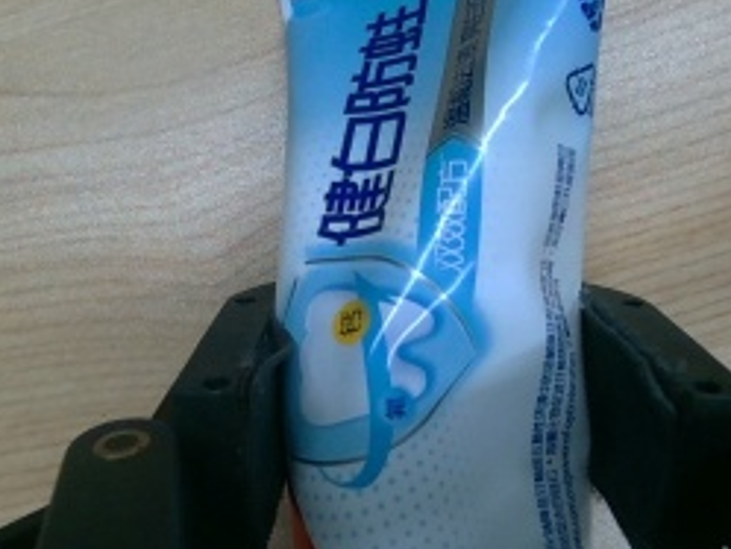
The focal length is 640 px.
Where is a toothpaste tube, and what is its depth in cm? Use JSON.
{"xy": [435, 283], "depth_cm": 7.8}
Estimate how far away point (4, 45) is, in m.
0.114
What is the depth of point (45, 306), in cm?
11.0
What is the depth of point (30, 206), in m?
0.111
